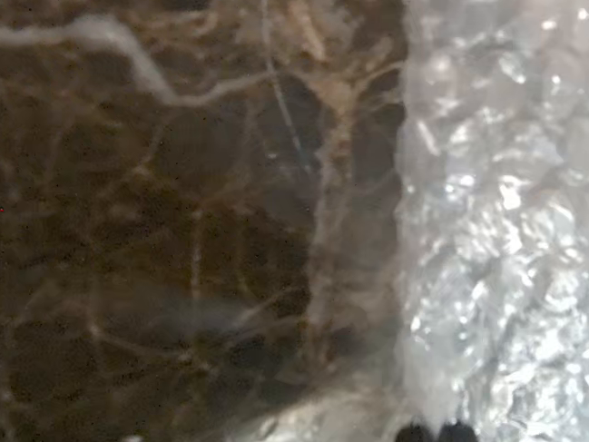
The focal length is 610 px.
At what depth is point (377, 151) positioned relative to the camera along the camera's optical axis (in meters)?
0.102

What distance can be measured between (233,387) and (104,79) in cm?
4.9

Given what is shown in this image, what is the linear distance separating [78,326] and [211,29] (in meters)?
0.043

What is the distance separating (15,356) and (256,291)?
0.105 feet

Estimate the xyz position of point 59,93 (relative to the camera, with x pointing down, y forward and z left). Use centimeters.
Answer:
(-1.6, 8.6, 2.9)

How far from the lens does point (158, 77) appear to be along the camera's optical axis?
8.9 centimetres

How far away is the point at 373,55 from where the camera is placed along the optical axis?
0.096 m

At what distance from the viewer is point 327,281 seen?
10.6 centimetres

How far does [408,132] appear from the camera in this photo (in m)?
0.104

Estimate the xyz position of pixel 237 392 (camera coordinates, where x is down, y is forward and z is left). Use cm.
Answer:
(2.5, 10.8, 0.8)

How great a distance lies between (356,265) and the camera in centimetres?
10.7

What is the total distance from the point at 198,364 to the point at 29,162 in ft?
0.123

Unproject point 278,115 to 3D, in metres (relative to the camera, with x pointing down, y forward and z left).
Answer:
(-0.015, 0.095, 0.002)

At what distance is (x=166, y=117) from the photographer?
91mm

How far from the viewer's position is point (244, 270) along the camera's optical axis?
0.101 metres

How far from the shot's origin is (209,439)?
0.109m
